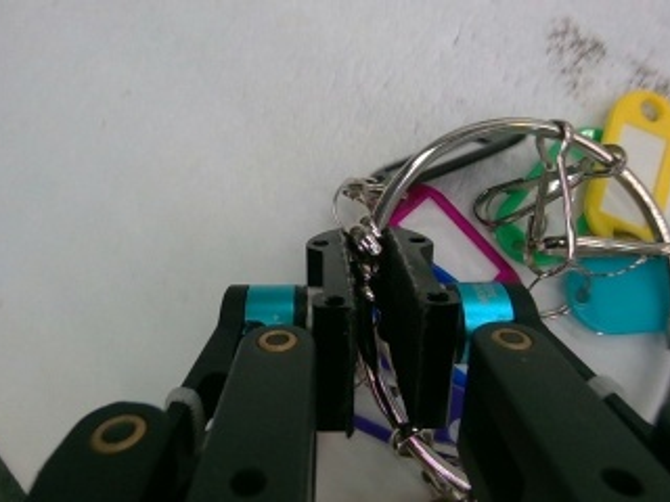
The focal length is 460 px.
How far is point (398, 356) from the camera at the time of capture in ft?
0.302

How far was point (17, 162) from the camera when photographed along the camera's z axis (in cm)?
16.2

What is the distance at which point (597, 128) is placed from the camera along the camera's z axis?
0.451ft

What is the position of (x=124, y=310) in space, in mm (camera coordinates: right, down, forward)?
(-67, 19, 141)

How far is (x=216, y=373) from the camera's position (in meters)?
0.073

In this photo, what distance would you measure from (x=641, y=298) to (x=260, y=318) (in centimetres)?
10.2

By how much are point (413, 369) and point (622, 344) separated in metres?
0.075

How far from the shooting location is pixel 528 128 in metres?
0.104

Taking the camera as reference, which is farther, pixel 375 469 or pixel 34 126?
pixel 34 126

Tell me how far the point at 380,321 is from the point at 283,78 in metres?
0.096

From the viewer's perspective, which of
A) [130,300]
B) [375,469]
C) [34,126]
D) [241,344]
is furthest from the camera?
[34,126]

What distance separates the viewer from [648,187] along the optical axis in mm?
129

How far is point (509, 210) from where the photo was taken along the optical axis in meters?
0.131

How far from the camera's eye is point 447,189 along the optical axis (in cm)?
13.8

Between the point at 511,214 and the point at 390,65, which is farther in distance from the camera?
the point at 390,65

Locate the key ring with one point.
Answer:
[451, 141]

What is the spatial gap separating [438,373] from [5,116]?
0.604 ft

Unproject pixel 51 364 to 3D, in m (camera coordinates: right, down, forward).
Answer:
(-0.090, 0.036, 0.140)
